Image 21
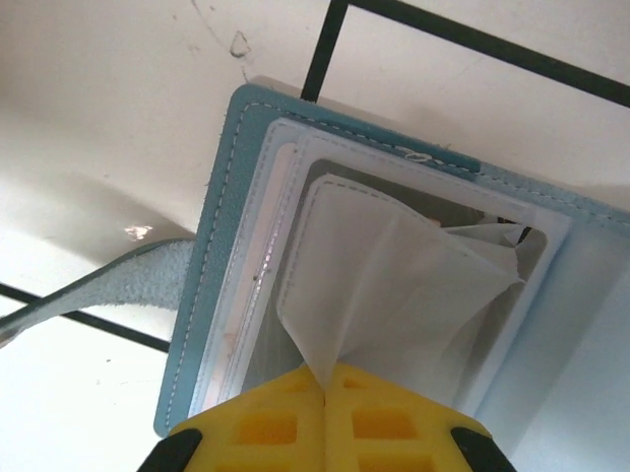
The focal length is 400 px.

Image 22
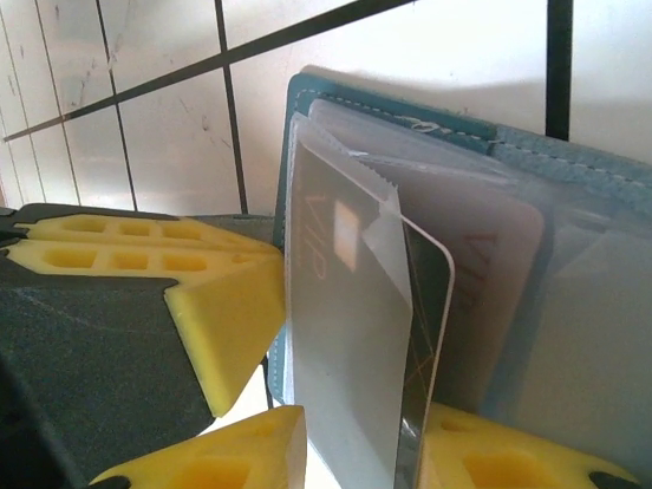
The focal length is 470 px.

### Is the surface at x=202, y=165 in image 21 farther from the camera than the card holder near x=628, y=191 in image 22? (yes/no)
yes

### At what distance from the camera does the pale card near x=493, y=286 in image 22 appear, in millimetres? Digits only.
79

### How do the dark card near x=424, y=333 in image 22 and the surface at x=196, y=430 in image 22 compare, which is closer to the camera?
dark card near x=424, y=333 in image 22

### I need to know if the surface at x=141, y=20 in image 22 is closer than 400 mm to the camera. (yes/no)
yes

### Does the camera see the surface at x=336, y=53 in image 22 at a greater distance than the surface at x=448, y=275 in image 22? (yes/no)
yes

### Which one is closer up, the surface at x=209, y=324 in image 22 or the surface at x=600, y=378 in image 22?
surface at x=600, y=378 in image 22

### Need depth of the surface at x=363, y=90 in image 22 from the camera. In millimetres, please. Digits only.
103

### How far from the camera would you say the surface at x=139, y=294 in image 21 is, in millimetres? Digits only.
110

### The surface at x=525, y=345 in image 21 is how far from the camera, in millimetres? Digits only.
100

